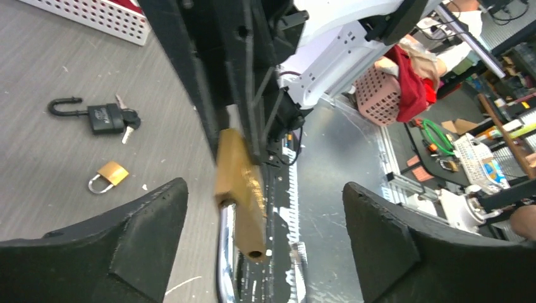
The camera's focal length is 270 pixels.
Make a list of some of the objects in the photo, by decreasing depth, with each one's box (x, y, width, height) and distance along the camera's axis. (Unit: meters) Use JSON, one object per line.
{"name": "green cable", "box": [422, 119, 32, 37], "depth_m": 1.410}
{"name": "white plastic basket", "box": [454, 134, 55, 60], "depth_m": 1.393}
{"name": "red cloth", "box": [422, 79, 15, 26], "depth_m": 0.955}
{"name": "pink plastic basket", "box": [355, 66, 45, 60], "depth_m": 0.954}
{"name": "red cloth", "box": [385, 45, 42, 77], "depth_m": 0.890}
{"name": "black padlock", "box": [47, 97, 78, 37], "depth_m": 0.472}

